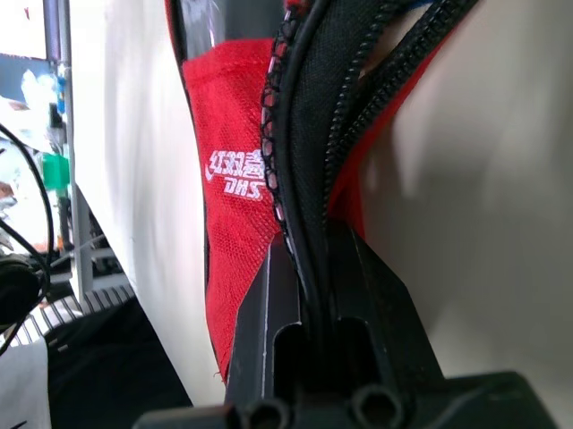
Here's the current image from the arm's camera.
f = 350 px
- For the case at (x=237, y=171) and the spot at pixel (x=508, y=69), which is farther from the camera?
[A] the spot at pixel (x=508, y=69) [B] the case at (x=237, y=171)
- [B]
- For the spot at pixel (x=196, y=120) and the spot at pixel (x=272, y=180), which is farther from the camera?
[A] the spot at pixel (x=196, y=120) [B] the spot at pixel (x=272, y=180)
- [A]
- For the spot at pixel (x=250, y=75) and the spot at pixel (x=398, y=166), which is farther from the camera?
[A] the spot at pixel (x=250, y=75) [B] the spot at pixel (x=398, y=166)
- [A]
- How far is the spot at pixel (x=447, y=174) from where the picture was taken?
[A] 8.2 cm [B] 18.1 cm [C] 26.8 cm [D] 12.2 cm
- [A]
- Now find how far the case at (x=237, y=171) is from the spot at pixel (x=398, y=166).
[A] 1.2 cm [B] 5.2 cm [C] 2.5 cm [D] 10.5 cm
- [B]
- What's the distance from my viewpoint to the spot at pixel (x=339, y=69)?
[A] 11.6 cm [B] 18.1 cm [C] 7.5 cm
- [C]
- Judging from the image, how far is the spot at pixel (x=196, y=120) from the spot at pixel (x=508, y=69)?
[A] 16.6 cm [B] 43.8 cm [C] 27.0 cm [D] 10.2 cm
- [D]
